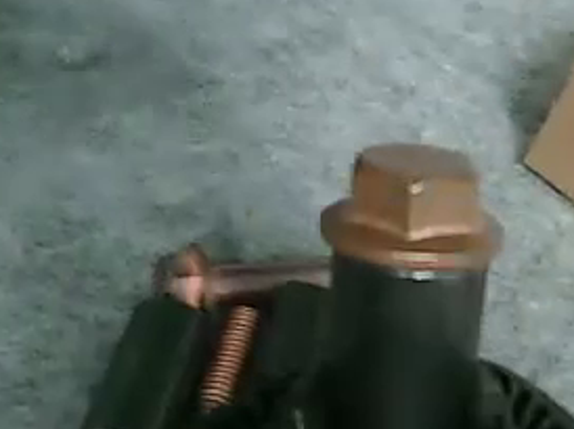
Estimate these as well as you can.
Question: Find how much deeper the loose black sleeve located at (139, 381) is than the copper bolt located at (411, 208) in this image.
[1] 9.3 cm
[2] 6.4 cm
Answer: [1] 9.3 cm

Question: Find how much deeper the point at (547, 1) is than the point at (422, 84) in this image.
[1] 4.5 cm
[2] 2.1 cm
Answer: [1] 4.5 cm

Question: Find how much deeper the point at (543, 105) is than the point at (365, 287) in this image.
[1] 19.1 cm
[2] 6.7 cm
[3] 11.3 cm
[4] 32.3 cm
Answer: [1] 19.1 cm

Question: Find how much deeper the point at (562, 195) is than the point at (453, 264) in this image.
[1] 26.9 cm
[2] 16.9 cm
[3] 10.6 cm
Answer: [2] 16.9 cm

Question: Depth estimate for the point at (271, 168), please.
[1] 25.7 cm
[2] 12.1 cm
Answer: [1] 25.7 cm

Question: Next, the distance between the loose black sleeve located at (139, 381) and the copper bolt located at (411, 208).
[1] 10.8 cm
[2] 22.7 cm
Answer: [1] 10.8 cm

